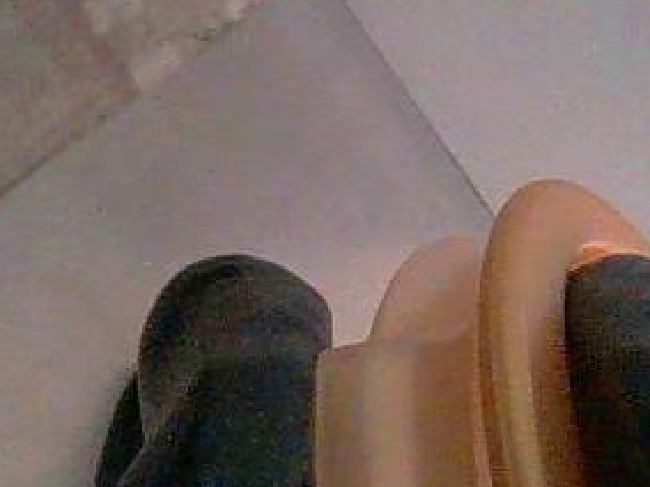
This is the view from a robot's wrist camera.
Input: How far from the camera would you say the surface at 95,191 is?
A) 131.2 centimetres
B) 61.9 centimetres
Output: B) 61.9 centimetres
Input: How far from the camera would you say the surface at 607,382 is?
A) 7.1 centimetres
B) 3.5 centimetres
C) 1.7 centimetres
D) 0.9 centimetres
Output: A) 7.1 centimetres
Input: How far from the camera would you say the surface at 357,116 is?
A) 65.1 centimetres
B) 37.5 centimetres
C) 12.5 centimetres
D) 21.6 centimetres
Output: A) 65.1 centimetres
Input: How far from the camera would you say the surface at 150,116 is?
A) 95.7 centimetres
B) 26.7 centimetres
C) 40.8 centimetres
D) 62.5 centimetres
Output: D) 62.5 centimetres
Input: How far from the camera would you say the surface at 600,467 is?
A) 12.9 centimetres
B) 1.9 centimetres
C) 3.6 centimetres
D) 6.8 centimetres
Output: D) 6.8 centimetres
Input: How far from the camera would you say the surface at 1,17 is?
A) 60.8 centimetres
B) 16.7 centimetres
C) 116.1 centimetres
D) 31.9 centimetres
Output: A) 60.8 centimetres
